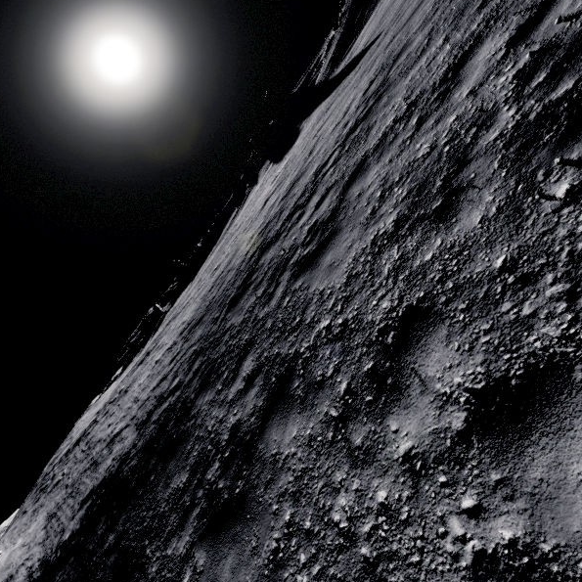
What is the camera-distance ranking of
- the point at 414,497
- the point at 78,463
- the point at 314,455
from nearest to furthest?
the point at 414,497
the point at 314,455
the point at 78,463

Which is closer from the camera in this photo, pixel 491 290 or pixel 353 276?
pixel 491 290

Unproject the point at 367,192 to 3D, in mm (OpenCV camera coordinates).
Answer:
(1215, -1585, 5054)

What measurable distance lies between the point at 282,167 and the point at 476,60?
14.3 m

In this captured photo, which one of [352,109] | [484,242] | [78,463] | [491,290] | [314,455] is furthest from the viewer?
[78,463]

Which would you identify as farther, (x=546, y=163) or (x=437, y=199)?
(x=437, y=199)

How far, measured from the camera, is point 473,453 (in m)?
1.88

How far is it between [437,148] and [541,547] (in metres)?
3.82

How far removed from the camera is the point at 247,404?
197 inches

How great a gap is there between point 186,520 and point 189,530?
0.29 m

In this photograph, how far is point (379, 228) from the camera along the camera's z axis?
162 inches

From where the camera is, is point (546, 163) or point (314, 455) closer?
point (546, 163)

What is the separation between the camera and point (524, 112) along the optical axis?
2866 millimetres

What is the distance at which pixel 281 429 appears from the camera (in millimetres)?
3846

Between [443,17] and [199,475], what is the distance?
9640mm

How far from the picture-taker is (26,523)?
18617mm

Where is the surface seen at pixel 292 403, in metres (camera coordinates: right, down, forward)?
(0.02, 1.40, 3.89)

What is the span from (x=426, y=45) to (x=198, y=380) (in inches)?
358

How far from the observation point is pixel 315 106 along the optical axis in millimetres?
23576

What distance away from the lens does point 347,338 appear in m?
3.53

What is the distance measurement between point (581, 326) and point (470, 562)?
1384mm

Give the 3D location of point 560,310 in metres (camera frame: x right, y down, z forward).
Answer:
(1.55, 0.11, 1.84)

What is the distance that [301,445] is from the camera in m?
3.35
